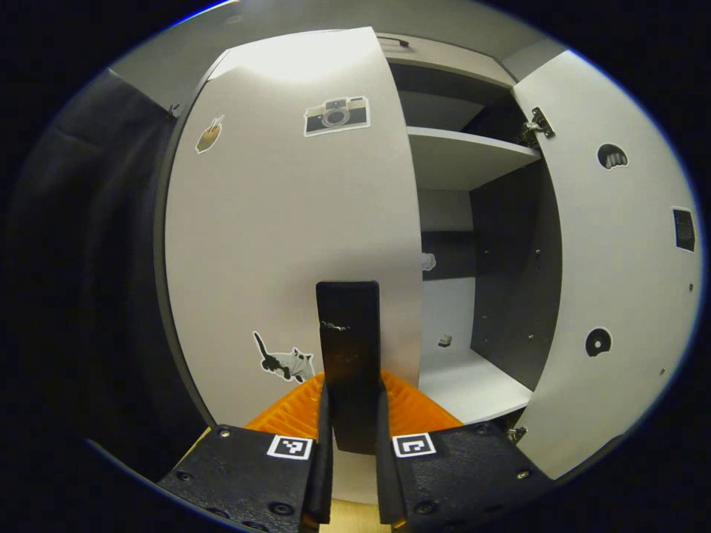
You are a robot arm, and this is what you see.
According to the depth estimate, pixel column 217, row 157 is 17.6 cm from the camera.
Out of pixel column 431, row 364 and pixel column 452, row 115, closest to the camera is pixel column 452, row 115.
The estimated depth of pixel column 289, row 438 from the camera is 6.1 cm.
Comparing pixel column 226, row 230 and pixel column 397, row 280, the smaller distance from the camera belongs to pixel column 397, row 280.
